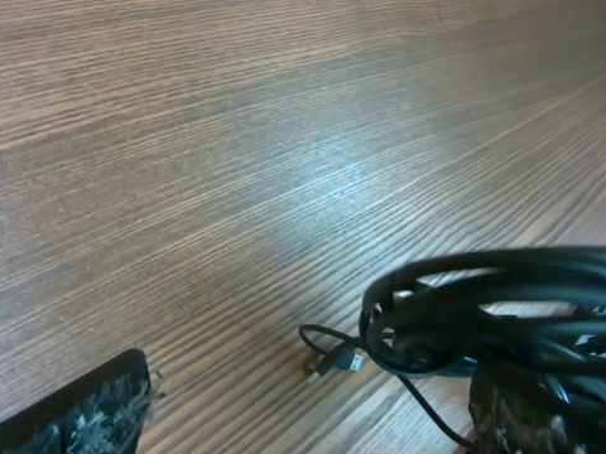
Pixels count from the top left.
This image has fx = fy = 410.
- i need the depth for the point at (571, 226)
(Unit: centimetres)
- 48.2 cm
- Nearer to camera: the point at (566, 22), or the point at (158, 327)?
- the point at (158, 327)
- Distance from camera: which is greater, the point at (210, 323) or the point at (384, 38)?
- the point at (384, 38)
